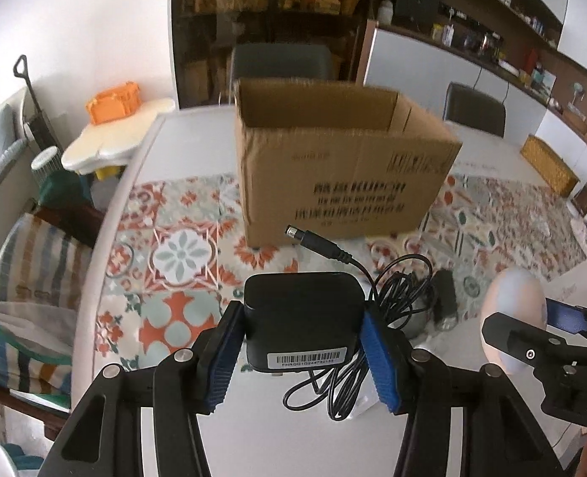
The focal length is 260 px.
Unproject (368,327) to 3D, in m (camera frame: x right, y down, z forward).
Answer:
(0.031, 0.037, 0.100)

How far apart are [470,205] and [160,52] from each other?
5.183 ft

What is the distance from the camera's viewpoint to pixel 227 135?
47.3 centimetres

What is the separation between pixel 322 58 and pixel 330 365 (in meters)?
0.993

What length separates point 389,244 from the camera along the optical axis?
327mm

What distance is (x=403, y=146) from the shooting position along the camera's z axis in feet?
0.716

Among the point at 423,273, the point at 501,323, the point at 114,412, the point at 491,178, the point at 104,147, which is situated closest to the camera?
the point at 114,412

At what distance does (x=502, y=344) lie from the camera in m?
0.096

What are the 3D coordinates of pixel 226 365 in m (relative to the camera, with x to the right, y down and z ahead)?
(-0.025, 0.046, 0.084)

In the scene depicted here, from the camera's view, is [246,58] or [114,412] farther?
[246,58]

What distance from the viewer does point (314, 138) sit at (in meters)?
0.205

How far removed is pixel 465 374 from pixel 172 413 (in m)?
0.091

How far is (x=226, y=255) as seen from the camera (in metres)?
0.297

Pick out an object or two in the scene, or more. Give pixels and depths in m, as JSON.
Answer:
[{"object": "orange crate", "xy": [113, 100], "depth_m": 0.965}, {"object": "cream side table", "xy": [106, 146], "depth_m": 0.890}]

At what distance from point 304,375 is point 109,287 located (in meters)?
0.245

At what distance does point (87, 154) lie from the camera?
0.854 meters

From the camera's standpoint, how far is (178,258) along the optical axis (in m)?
0.287

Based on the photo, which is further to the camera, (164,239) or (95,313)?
(164,239)
